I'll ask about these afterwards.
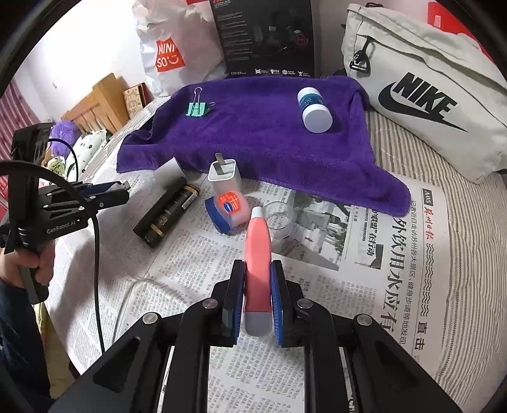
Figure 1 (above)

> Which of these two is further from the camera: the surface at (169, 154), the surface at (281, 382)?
The surface at (169, 154).
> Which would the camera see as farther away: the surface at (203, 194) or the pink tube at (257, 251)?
The surface at (203, 194).
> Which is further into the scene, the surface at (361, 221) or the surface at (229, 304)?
The surface at (361, 221).
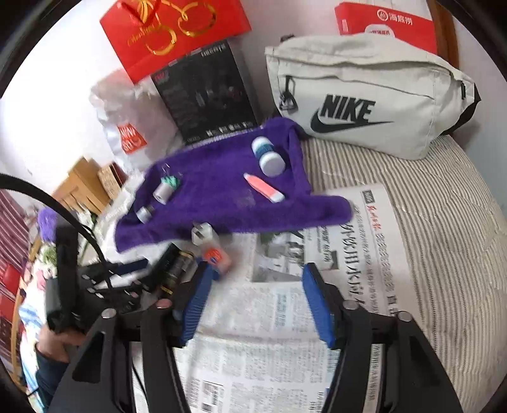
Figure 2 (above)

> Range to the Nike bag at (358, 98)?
22.8 cm.
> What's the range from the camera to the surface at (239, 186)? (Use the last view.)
31.0 cm.
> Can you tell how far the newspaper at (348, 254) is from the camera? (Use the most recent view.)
19.1 cm.
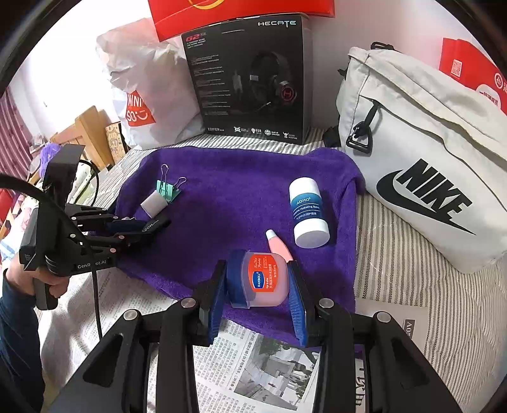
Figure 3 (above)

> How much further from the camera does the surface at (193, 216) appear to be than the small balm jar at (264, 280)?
14.4 cm.
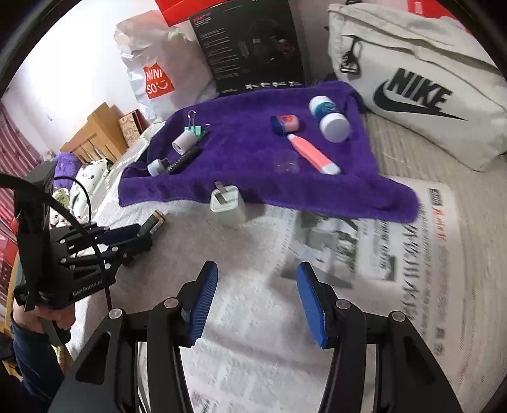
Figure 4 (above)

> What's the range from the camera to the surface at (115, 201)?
28.9 cm.
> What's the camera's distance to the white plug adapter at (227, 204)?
17.4 cm.
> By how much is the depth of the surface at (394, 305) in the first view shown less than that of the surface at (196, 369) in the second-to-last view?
2.4 cm.
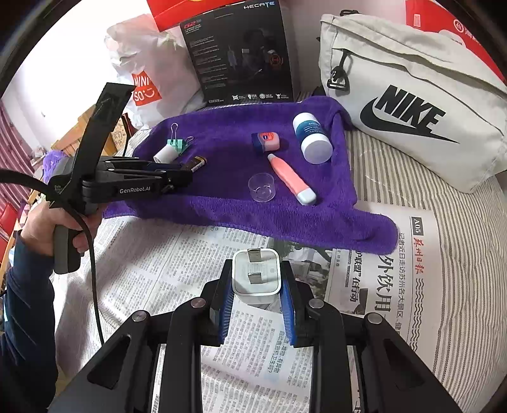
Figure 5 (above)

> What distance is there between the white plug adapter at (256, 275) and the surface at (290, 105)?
27.0 cm.
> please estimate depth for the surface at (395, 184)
19.1 cm.
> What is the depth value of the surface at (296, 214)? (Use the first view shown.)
17.3 cm.
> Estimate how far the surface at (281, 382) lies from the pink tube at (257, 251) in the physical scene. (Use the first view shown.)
9.9 cm.
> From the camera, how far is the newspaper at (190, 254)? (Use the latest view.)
19.0 cm.
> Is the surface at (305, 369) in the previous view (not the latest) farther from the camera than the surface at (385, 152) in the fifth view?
Nope.
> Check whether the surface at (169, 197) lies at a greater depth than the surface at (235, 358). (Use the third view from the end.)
Yep.
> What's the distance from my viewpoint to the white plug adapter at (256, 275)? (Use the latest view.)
9.6 cm.
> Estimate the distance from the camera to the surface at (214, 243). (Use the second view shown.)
23.9 cm.
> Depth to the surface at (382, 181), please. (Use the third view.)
20.1 cm.
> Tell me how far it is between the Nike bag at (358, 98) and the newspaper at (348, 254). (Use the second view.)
22.8 cm.
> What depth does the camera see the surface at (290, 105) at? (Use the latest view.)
26.7 cm.
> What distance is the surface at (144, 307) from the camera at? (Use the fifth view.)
15.9 cm.
